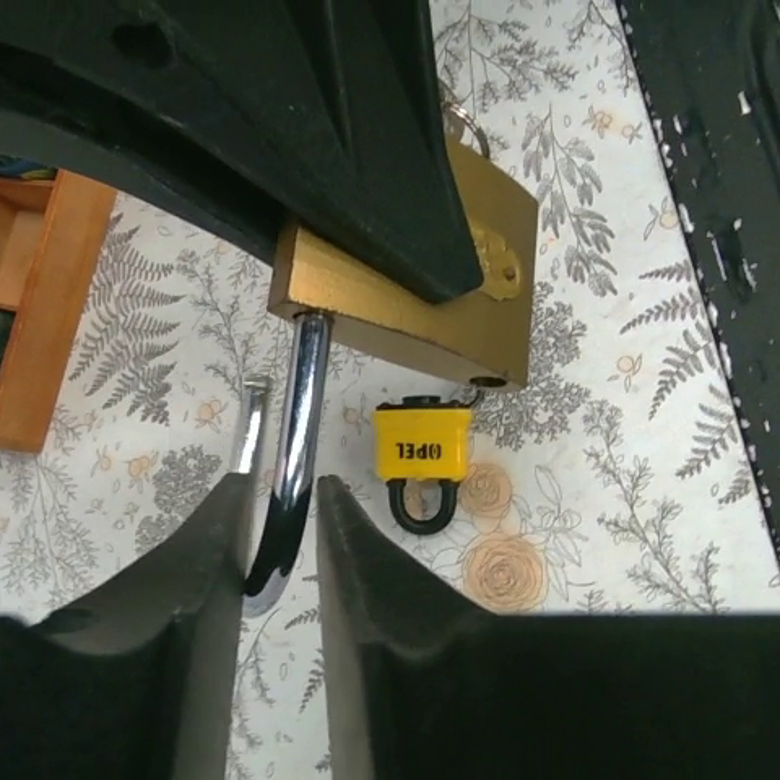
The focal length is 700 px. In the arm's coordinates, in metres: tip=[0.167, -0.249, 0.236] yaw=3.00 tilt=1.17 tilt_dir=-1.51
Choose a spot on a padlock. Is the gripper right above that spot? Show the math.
Padlock: pixel (424, 423)
Spot straight below the gripper: (480, 536)
Error right in the image ~ -0.019 m
Error up in the image ~ 0.053 m
Image right, in the arm's axes = (cos(yaw), sin(yaw)) = (cos(3.00), sin(3.00)) = (-0.990, 0.141)
Image up, in the arm's axes = (-sin(yaw), cos(yaw)) = (-0.141, -0.990)
Move = error right * image right + error up * image up = -0.019 * (-0.990, 0.141) + 0.053 * (-0.141, -0.990) = (0.011, -0.055) m
New position = tip + move = (0.167, -0.249) + (0.011, -0.055) = (0.178, -0.304) m
Length of the move = sqrt(0.011**2 + (-0.055)**2) = 0.056 m
Lined up (within 0.02 m)? 0.056 >= 0.02, so no
